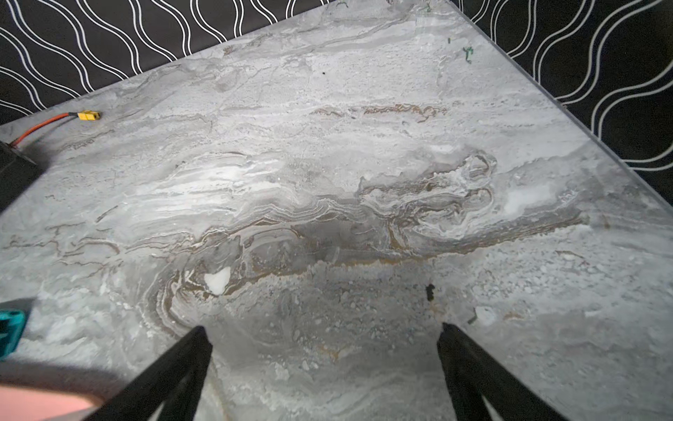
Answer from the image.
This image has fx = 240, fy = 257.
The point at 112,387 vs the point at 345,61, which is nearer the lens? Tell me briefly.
The closer one is the point at 112,387.
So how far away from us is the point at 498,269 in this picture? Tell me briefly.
I'd say 0.150 m.
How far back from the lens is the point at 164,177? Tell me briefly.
Roughly 0.235 m.
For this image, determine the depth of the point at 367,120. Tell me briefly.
Looks like 0.224 m.
